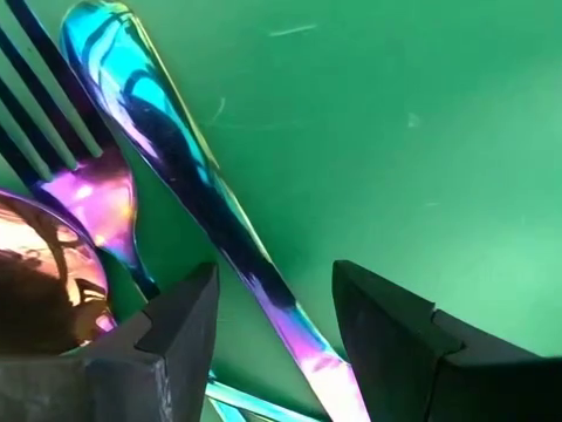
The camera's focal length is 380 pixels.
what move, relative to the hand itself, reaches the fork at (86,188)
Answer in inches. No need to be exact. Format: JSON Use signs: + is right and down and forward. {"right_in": -2, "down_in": -1, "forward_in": 0}
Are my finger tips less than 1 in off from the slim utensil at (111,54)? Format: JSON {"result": false}
